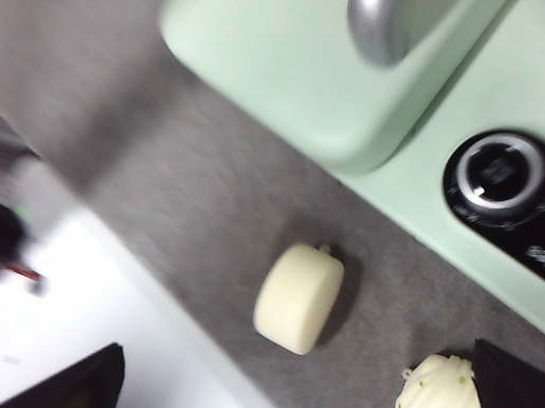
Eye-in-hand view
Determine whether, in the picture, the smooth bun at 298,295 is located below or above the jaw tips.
Above
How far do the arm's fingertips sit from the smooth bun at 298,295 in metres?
About 0.159 metres
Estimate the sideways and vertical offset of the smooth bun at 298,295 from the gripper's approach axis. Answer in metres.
Right 0.001 metres and down 0.059 metres
